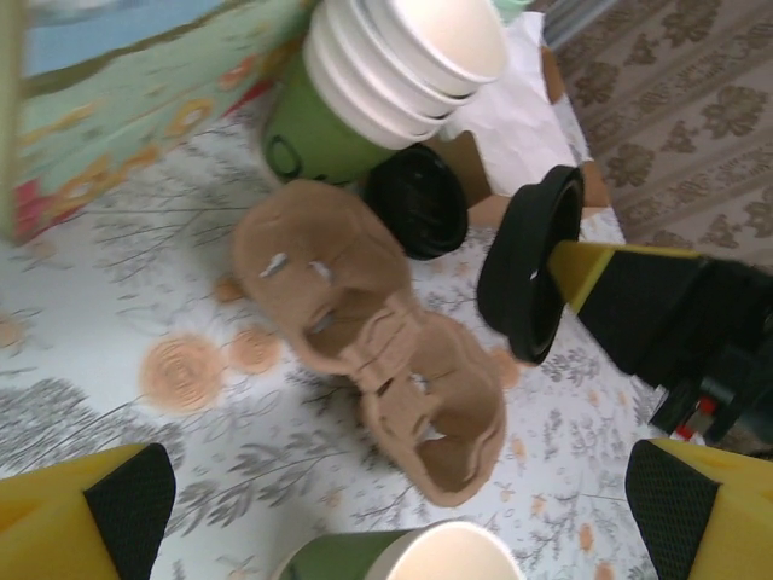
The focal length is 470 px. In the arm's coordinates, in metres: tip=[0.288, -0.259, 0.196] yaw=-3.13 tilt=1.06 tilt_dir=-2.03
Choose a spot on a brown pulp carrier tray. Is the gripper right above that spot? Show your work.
Brown pulp carrier tray: at (377, 341)
Spot straight below the gripper: (164, 493)
Error right in the picture ≈ 0.089 m
Error up in the picture ≈ 0.081 m
Picture right, in the arm's axes = (cos(yaw), sin(yaw)) = (cos(-3.13), sin(-3.13)) = (-1.000, -0.012)
Picture up, in the arm's axes = (-sin(yaw), cos(yaw)) = (0.012, -1.000)
Move = error right × picture right + error up × picture up = 0.089 × (-1.000, -0.012) + 0.081 × (0.012, -1.000) = (-0.088, -0.082) m
Target = tip + move = (0.288, -0.259) + (-0.088, -0.082) = (0.200, -0.341) m
Length of the move = √((-0.088)² + (-0.082)²) = 0.120 m
Lined up (within 0.02 m)? 0.120 ≥ 0.02, so no
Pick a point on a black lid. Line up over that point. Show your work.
Black lid: at (527, 278)
Spot straight below the gripper: (164, 493)
Error right in the picture ≈ 0.079 m
Error up in the picture ≈ 0.072 m
Picture right, in the arm's axes = (cos(yaw), sin(yaw)) = (cos(-3.13), sin(-3.13)) = (-1.000, -0.012)
Picture up, in the arm's axes = (-sin(yaw), cos(yaw)) = (0.012, -1.000)
Move = error right × picture right + error up × picture up = 0.079 × (-1.000, -0.012) + 0.072 × (0.012, -1.000) = (-0.078, -0.073) m
Target = tip + move = (0.288, -0.259) + (-0.078, -0.073) = (0.210, -0.332) m
Length of the move = √((-0.078)² + (-0.073)²) = 0.107 m
Lined up before moving (within 0.02 m)? 0.107 ≥ 0.02, so no
